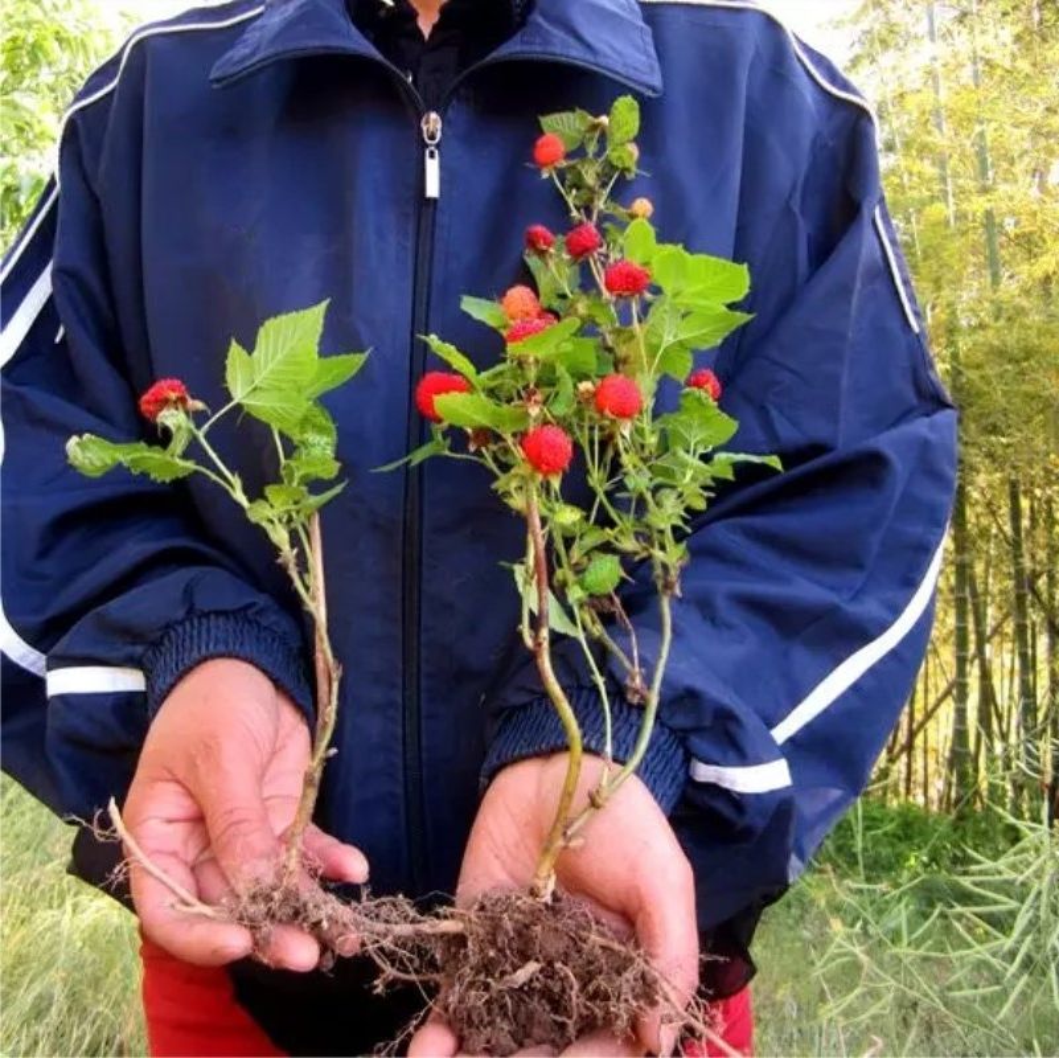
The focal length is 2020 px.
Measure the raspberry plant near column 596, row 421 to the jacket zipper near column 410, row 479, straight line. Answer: 166 mm
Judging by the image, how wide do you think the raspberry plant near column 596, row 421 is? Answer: 176 mm
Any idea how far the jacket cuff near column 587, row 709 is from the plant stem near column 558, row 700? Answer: 50 mm
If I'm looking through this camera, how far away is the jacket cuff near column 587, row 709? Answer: 1041 mm
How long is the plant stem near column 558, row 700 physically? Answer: 202 mm
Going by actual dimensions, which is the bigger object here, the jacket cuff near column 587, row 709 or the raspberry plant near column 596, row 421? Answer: The raspberry plant
